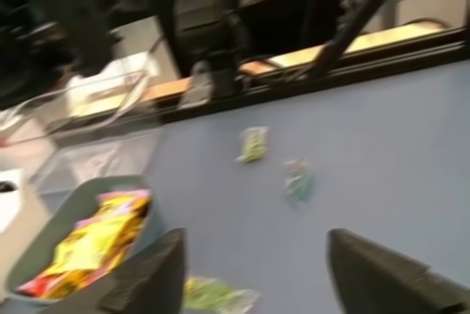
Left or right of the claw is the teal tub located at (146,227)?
left
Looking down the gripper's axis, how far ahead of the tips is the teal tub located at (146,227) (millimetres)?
211
